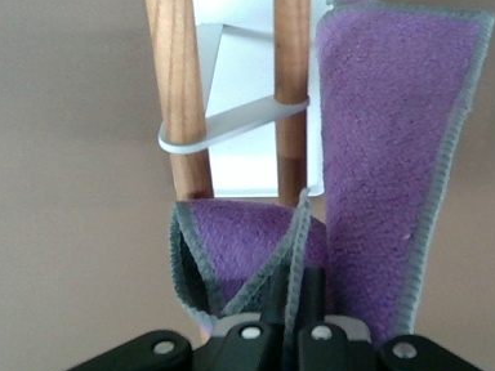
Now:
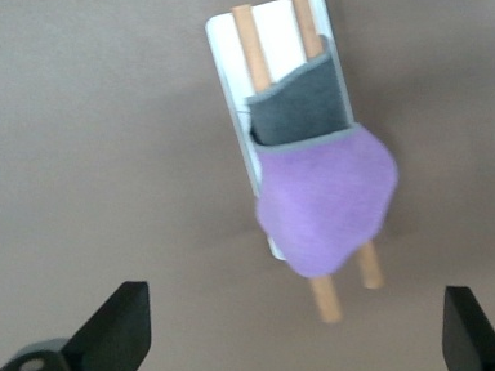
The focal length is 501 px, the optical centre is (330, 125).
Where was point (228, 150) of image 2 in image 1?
[135, 26]
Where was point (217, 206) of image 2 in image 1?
[104, 104]
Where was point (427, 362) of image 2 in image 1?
hidden
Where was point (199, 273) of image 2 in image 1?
[66, 183]
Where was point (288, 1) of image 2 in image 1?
out of view
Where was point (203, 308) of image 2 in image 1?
[67, 225]
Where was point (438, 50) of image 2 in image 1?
out of view
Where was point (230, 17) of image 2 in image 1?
out of view
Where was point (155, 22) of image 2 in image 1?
out of view
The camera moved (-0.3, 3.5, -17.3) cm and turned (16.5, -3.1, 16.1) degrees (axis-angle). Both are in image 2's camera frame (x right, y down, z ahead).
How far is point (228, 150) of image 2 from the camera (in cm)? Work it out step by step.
In image 1: (135, 26)
Lens distortion: small
Without the rotation = (135, 26) rotated by (-16.5, 3.1, -16.1) degrees = (166, 223)
Disparity in y = 223 − 150 = 73 px
Pixels from centre = 223 − 125 = 98 px
Depth = (focal length × move down − pixels from centre × move ahead) ÷ disparity = (501 × 3.5 − 98 × (-17.3)) ÷ 73 = (1753.5 − (-1695.4)) ÷ 73 = 3448.9 ÷ 73 = 47.2 cm
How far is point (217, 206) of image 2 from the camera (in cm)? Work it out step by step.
In image 1: (104, 104)
Lens distortion: small
Without the rotation = (104, 104) rotated by (-16.5, 3.1, -16.1) degrees = (149, 310)
Disparity in y = 310 − 206 = 104 px
Pixels from centre = 310 − 125 = 185 px
Depth = (focal length × move down − pixels from centre × move ahead) ÷ disparity = (501 × 3.5 − 185 × (-17.3)) ÷ 104 = (1753.5 − (-3200.5)) ÷ 104 = 4954 ÷ 104 = 47.6 cm
